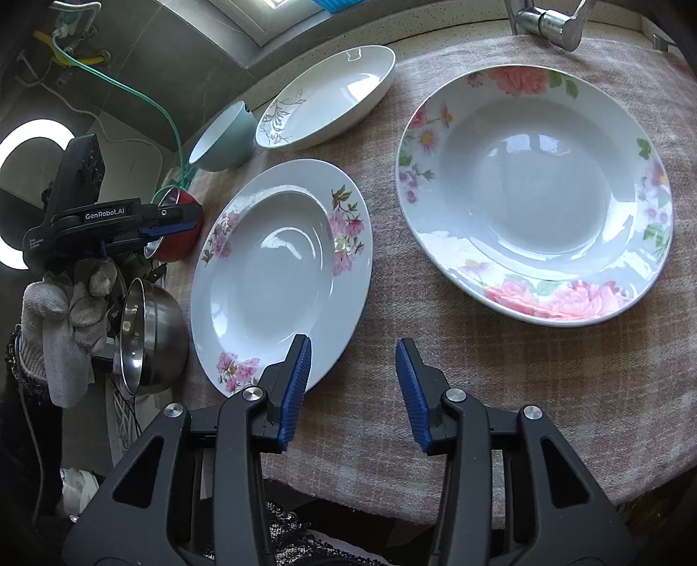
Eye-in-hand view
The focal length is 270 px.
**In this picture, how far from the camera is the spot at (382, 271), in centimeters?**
Approx. 17.6 cm

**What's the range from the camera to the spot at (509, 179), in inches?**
Approx. 5.7 in

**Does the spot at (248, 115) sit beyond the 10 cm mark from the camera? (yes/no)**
Yes

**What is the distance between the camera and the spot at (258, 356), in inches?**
Approx. 7.6 in

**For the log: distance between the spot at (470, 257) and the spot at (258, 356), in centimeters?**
Approx. 16.3 cm

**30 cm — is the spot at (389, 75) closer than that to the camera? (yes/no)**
Yes

